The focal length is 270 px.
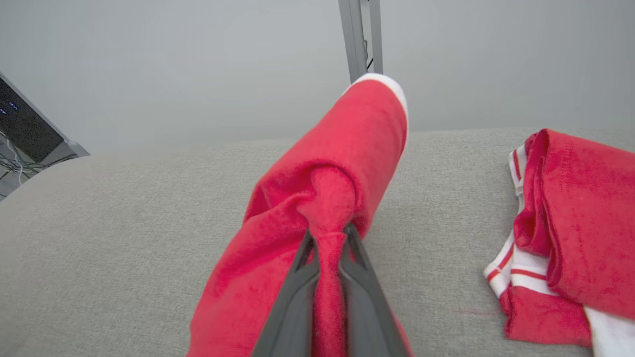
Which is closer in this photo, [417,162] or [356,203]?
[356,203]

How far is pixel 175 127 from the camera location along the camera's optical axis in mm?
787

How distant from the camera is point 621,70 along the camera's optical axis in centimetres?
44.9

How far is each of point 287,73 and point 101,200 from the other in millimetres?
419

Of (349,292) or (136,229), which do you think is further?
(136,229)

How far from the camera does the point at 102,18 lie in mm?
607

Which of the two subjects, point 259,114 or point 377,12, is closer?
point 377,12

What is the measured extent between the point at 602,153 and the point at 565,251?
0.319ft

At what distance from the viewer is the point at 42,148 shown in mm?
1530

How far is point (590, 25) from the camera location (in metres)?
0.423

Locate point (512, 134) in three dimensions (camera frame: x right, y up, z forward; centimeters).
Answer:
(22.4, 5.1, 30.1)

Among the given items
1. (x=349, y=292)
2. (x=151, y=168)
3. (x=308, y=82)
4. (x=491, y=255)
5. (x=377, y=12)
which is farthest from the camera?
(x=308, y=82)

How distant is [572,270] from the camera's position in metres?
0.137

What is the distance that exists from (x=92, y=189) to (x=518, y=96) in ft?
2.514

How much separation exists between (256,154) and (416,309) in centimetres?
27.6

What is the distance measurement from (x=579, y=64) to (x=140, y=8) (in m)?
0.850

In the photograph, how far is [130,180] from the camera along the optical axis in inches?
15.15

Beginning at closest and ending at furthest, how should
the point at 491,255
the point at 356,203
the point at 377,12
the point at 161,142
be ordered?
the point at 356,203 < the point at 491,255 < the point at 377,12 < the point at 161,142

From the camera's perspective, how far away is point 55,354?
0.202 m

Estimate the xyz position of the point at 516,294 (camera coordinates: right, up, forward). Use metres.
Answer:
(0.121, -0.070, 0.149)

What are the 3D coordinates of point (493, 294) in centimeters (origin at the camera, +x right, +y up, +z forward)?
(11.8, -7.8, 16.6)

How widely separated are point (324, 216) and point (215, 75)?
659 mm

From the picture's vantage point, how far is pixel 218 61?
0.619 meters
